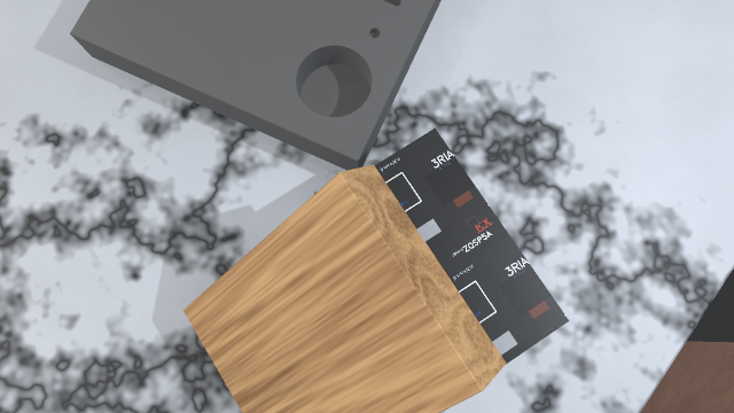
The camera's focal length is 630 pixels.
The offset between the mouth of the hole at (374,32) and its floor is 0.6cm.
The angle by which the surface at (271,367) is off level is 38 degrees.
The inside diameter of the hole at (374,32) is 0.7cm.
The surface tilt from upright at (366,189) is 38 degrees.
